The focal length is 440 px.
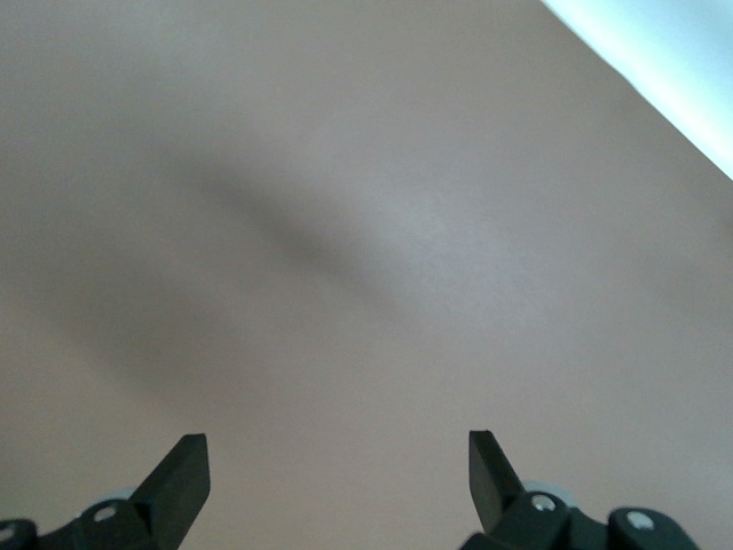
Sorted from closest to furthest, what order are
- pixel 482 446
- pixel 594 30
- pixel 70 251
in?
pixel 482 446 → pixel 594 30 → pixel 70 251

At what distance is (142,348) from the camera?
537mm

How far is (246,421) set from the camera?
54.7 centimetres

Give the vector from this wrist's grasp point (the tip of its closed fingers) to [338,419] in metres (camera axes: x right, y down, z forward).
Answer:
(-0.027, 0.117, 0.382)

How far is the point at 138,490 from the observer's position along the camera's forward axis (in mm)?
114

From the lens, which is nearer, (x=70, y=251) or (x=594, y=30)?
(x=594, y=30)

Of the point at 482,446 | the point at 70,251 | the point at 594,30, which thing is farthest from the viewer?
the point at 70,251

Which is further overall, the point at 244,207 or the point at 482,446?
the point at 244,207

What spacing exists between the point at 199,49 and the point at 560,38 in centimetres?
40.3

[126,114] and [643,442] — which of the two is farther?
[643,442]

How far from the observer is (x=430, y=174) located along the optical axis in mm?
507

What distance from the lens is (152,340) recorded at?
0.536 metres

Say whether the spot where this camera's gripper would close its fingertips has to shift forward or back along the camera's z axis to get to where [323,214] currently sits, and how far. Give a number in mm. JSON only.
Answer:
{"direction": "forward", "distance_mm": 351}

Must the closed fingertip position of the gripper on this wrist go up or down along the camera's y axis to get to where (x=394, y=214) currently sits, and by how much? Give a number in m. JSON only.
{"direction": "up", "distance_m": 0.131}

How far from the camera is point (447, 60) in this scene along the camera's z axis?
0.491 meters

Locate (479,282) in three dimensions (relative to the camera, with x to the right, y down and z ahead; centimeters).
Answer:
(13.0, 0.7, 52.2)

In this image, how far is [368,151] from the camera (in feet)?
1.656

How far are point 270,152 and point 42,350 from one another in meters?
0.372

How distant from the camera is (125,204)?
1.693ft

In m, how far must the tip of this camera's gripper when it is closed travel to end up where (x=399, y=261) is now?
0.368

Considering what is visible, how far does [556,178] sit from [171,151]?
443 mm

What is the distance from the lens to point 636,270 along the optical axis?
1.698 ft

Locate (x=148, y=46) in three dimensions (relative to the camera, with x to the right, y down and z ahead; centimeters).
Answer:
(-24.9, -25.9, 49.4)

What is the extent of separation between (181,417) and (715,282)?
66.5 cm

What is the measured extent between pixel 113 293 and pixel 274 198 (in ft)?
0.744

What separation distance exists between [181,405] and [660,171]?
63.3 cm

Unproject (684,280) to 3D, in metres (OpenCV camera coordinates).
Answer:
(0.372, 0.004, 0.518)
